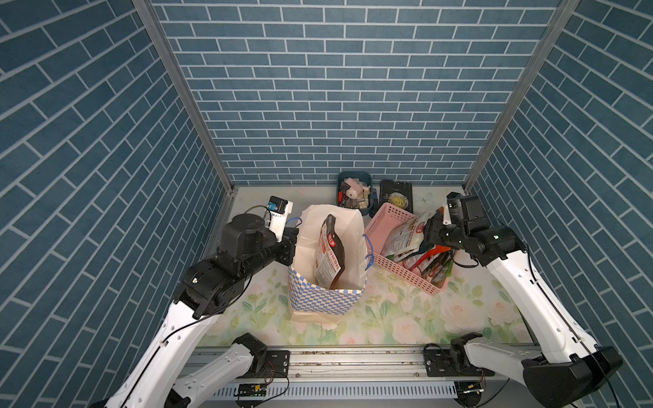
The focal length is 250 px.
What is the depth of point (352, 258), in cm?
80.4
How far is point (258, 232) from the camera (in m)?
0.44
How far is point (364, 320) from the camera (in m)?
0.84
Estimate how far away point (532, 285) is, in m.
0.44
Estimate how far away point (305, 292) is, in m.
0.64
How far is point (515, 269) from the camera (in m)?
0.46
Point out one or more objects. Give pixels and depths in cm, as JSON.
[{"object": "black moon book", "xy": [386, 187], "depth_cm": 122.2}, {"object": "pink tape roll", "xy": [355, 190], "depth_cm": 111.7}, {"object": "aluminium base rail", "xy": [384, 373], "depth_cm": 74.3}]
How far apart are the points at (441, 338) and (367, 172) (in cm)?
75.0
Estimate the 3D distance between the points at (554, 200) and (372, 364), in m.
0.75
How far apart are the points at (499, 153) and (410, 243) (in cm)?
58.7
